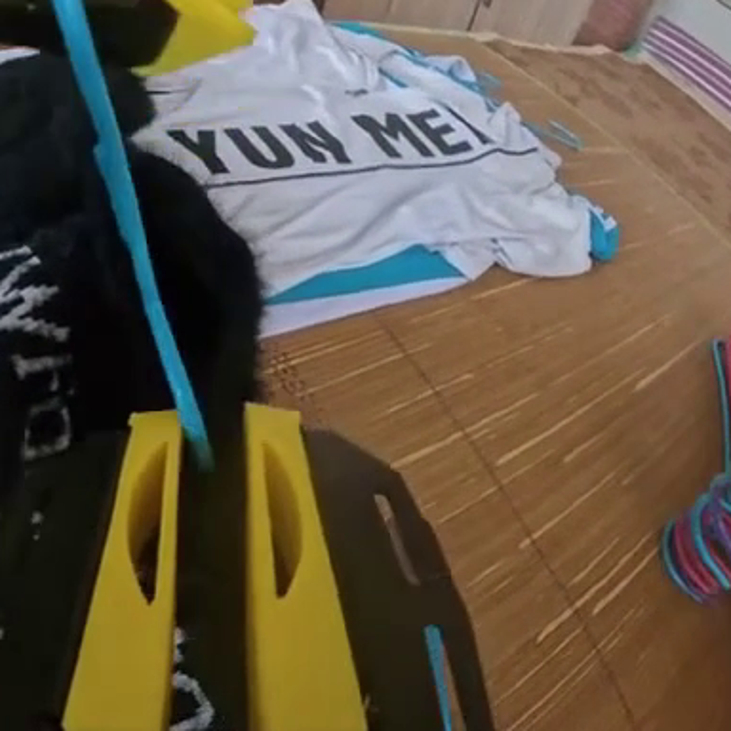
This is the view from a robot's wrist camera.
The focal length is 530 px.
Give me the depth of point 608,307. Roughly is fine.
Approx. 58 cm
In this picture, how far from the camera is point 532,189? Roughly is fine.
Approx. 62 cm
Say whether point 438,231 is located less than 100 cm from the camera that shot this.
Yes
what is distance of point 448,191 to the camera
Roughly is fine.
Approx. 56 cm
I want to know how far point 617,157 is from the camera. Roughly is fine.
Approx. 91 cm
Camera distance of point 343,318? Roughly is fine.
Approx. 43 cm
how far away is point 250,166 from the camera in this shot
Roughly is fine.
Approx. 52 cm
